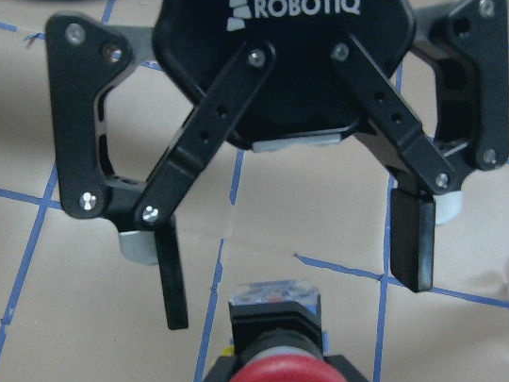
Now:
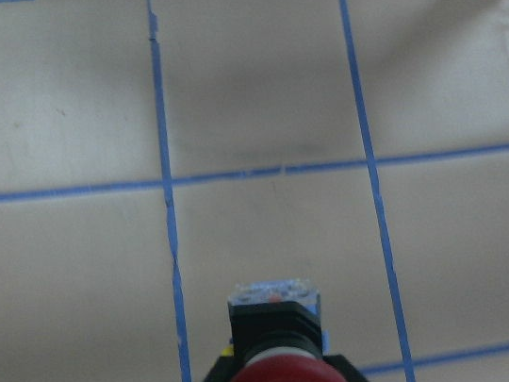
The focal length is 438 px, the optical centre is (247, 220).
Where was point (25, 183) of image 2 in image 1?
out of view
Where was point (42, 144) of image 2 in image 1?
[87, 369]
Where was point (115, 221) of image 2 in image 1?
out of view
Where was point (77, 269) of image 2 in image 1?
out of view
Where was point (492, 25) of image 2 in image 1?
[504, 355]
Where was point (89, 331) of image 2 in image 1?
out of view
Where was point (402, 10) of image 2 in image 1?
[432, 321]
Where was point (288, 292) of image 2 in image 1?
moved
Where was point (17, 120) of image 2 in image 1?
[72, 338]
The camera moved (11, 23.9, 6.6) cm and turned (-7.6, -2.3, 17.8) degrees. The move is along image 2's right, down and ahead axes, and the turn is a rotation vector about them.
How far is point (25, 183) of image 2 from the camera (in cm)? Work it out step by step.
In image 1: out of view, so can't triangulate
Depth by eye ≈ 48.0 cm
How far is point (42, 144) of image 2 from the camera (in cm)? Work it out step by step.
In image 1: (87, 369)
Lens distortion: small
Without the rotation = (87, 369) rotated by (7.6, 2.3, -17.8) degrees = (154, 343)
Shift in y = 343 − 144 = 199 px
Pixels from centre = 343 − 220 = 123 px
Depth = (focal length × move down − pixels from centre × move ahead) ÷ shift = (438 × 23.9 − 123 × 6.6) ÷ 199 = (10468.2 − 811.8) ÷ 199 = 9656.4 ÷ 199 = 48.5 cm
